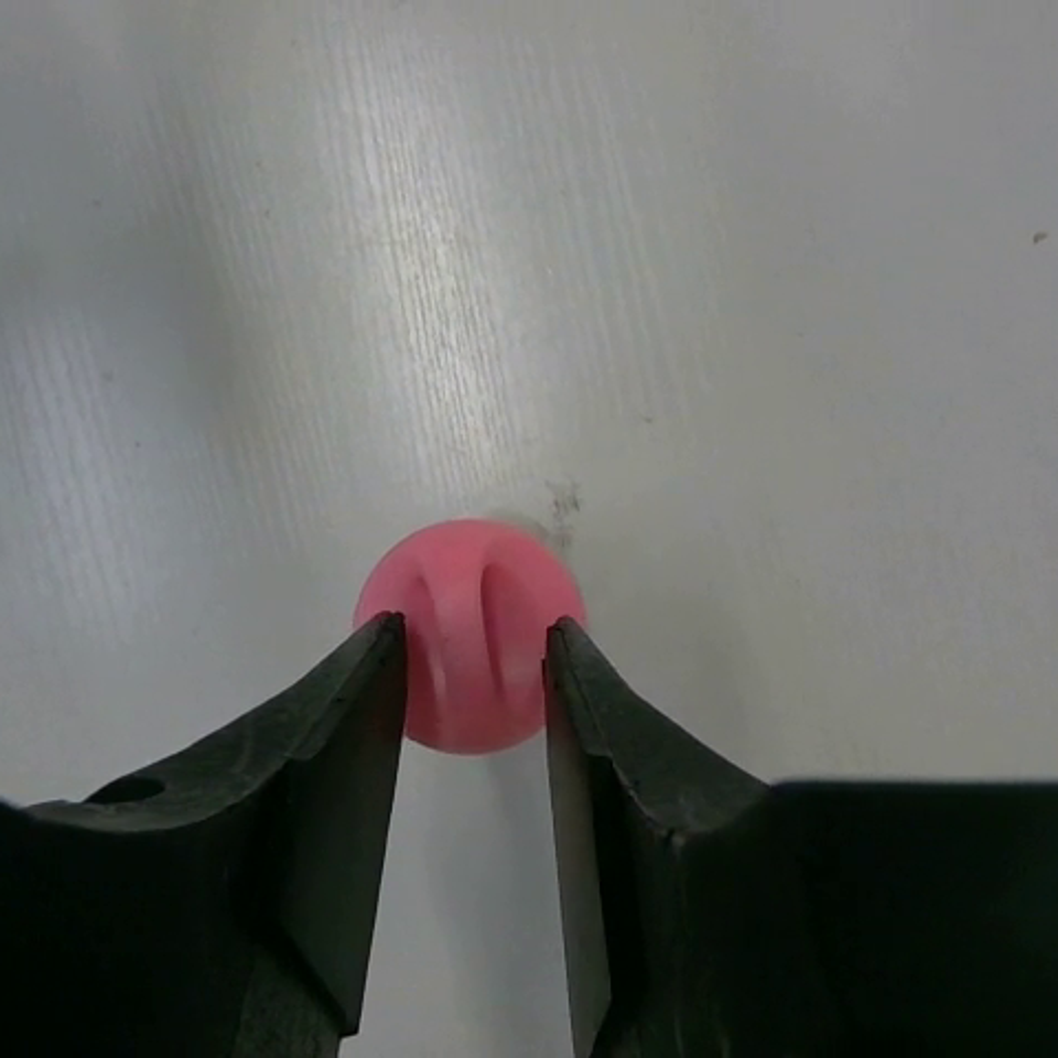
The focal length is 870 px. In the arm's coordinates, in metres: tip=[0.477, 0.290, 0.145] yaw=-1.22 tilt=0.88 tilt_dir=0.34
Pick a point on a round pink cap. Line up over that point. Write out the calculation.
Round pink cap: pixel (470, 618)
Going straight down, the gripper lands at: (472, 633)
Gap right in the image ~ 0.000 m
Gap up in the image ~ 0.004 m
Image right, in the arm's axes = (cos(yaw), sin(yaw)) = (cos(-1.22), sin(-1.22)) = (0.344, -0.939)
Image up, in the arm's axes = (-sin(yaw), cos(yaw)) = (0.939, 0.344)
Move = gap right * image right + gap up * image up = 0.000 * (0.344, -0.939) + 0.004 * (0.939, 0.344) = (0.004, 0.001) m
Target = tip + move = (0.477, 0.290) + (0.004, 0.001) = (0.481, 0.291) m
Distance to move = sqrt(0.004**2 + 0.001**2) = 0.004 m
Already lined up (within 0.02 m)? 0.004 < 0.02, so yes
